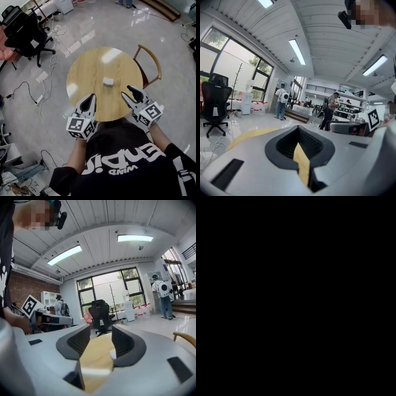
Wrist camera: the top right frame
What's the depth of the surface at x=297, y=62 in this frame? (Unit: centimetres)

The depth is 278.3 cm.

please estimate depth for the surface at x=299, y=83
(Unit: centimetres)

Close to 513.5 cm.

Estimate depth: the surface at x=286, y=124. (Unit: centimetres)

About 212.8 cm.

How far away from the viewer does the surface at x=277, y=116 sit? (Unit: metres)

2.446 m.

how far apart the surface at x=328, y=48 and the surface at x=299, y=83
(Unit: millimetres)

roughly 3830 mm

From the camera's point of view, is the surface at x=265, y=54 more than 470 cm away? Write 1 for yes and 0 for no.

0

